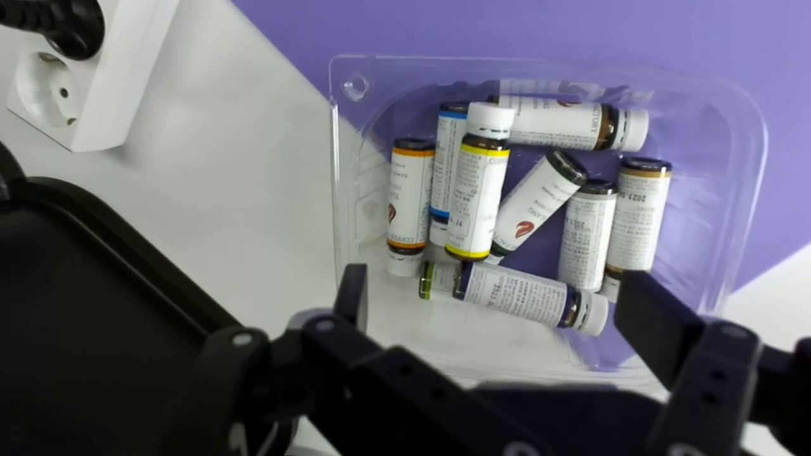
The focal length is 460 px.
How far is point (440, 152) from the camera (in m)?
0.246
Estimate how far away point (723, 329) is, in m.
0.116
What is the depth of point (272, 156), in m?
0.289
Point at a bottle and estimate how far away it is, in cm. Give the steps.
Pixel: (485, 147)
Edge pixels: (462, 260), (493, 106)
Size in the image = sqrt((493 - 462)^2 + (260 - 106)^2) = 157 px
Real size: about 7.8 cm
Depth = focal length * real size / size in the image = 460 * 7.8 / 157 = 22.9 cm
